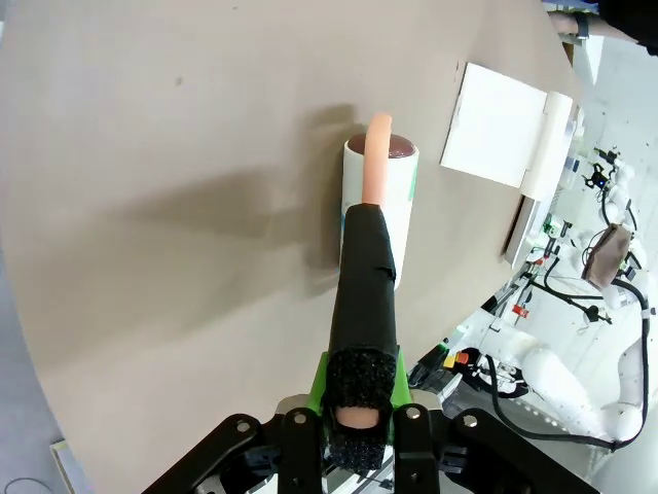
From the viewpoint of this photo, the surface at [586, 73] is 267.3 centimeters away.
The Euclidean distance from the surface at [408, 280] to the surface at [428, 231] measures 5.9 centimeters.
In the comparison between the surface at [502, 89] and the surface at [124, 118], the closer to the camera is the surface at [124, 118].
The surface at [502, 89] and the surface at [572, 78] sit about 64.2 centimeters from each other.
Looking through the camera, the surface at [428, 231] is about 38.7 centimeters away.
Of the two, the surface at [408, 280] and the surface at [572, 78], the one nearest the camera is the surface at [408, 280].
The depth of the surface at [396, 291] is 39.4 centimeters.
